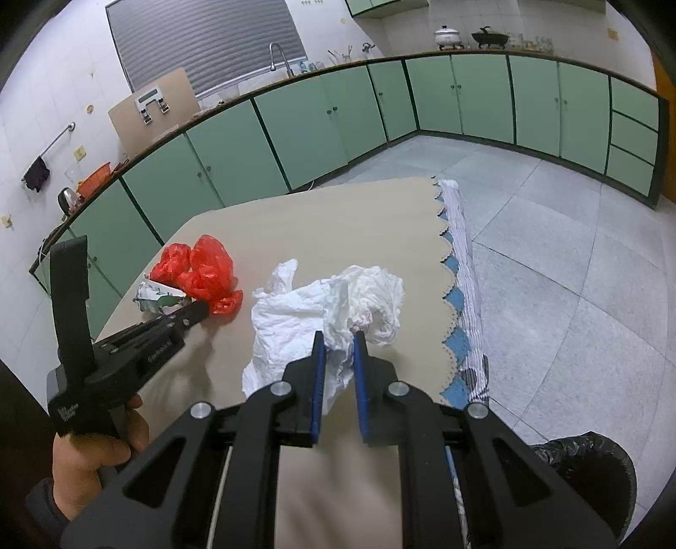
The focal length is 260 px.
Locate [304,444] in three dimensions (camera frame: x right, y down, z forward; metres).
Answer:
(-0.010, 0.049, 0.063)

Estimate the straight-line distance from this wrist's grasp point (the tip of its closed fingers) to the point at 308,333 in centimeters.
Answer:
1.9

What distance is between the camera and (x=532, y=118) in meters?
1.085

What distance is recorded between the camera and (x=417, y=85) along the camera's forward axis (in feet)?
5.358

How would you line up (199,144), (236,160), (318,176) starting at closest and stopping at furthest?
(199,144) → (236,160) → (318,176)

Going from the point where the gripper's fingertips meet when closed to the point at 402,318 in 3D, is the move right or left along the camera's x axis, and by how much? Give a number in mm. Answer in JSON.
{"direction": "right", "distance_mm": 44}

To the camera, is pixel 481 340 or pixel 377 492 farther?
pixel 481 340

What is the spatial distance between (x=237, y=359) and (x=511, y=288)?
2.711 feet

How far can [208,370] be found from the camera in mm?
202

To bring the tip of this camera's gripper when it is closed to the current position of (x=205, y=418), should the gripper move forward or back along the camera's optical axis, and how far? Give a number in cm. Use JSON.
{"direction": "back", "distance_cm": 7.0}

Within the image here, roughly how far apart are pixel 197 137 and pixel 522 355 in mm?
1691

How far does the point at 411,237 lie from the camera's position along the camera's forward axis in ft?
0.793

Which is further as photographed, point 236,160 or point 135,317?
point 236,160

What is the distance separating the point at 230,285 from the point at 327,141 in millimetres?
1587

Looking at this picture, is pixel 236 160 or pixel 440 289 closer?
pixel 440 289

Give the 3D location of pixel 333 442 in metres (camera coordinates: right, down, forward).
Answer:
(-0.004, 0.101, 0.134)

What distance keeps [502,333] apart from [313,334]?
70.1cm

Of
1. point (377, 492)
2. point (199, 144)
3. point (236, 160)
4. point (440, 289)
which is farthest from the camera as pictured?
point (236, 160)

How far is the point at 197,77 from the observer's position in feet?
4.056

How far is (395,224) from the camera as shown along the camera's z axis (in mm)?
266

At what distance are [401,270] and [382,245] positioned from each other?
0.042 metres

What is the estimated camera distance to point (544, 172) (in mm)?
1121

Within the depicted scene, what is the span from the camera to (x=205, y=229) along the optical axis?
441mm

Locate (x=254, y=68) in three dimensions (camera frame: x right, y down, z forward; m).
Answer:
(-0.657, -1.601, 1.434)

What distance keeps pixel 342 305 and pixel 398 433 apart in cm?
6.6

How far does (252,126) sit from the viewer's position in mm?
1250

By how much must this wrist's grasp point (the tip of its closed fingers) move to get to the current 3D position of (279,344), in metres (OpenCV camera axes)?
(-0.034, 0.001, 0.009)
